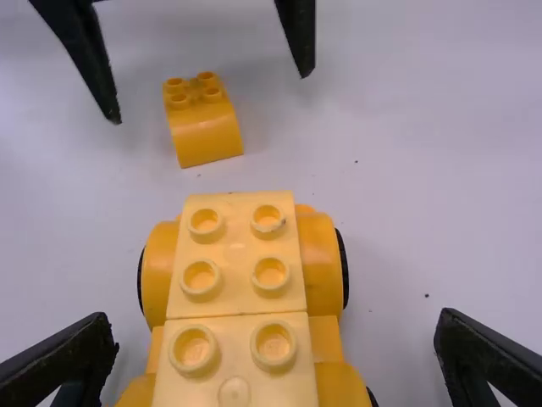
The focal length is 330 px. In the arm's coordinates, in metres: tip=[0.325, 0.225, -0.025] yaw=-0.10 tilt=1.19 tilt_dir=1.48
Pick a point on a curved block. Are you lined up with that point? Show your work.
Curved block: pixel (202, 127)
Where the gripper would land if lowered vertically: (274, 329)
Gap right in the picture ≈ -0.033 m
Gap up in the picture ≈ 0.095 m
Picture right, in the arm's axes = (cos(yaw), sin(yaw)) = (cos(-0.10), sin(-0.10)) = (0.995, -0.100)
Picture up, in the arm's axes = (-sin(yaw), cos(yaw)) = (0.100, 0.995)
Move = gap right × picture right + gap up × picture up = -0.033 × (0.995, -0.100) + 0.095 × (0.100, 0.995) = (-0.023, 0.098) m
Target = tip + move = (0.325, 0.225) + (-0.023, 0.098) = (0.302, 0.323) m
Length of the move = √((-0.023)² + 0.098²) = 0.101 m
Lined up (within 0.02 m)? 0.101 ≥ 0.02, so no
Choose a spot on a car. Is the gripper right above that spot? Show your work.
Car: pixel (236, 280)
Where the gripper would land if lowered vertically: (274, 329)
Gap right in the picture ≈ -0.008 m
Gap up in the picture ≈ 0.003 m
Picture right, in the arm's axes = (cos(yaw), sin(yaw)) = (cos(-0.10), sin(-0.10)) = (0.995, -0.100)
Picture up, in the arm's axes = (-sin(yaw), cos(yaw)) = (0.100, 0.995)
Move = gap right × picture right + gap up × picture up = -0.008 × (0.995, -0.100) + 0.003 × (0.100, 0.995) = (-0.008, 0.004) m
Target = tip + move = (0.325, 0.225) + (-0.008, 0.004) = (0.317, 0.229) m
Length of the move = √((-0.008)² + 0.004²) = 0.009 m
Lined up (within 0.02 m)? 0.009 < 0.02, so yes
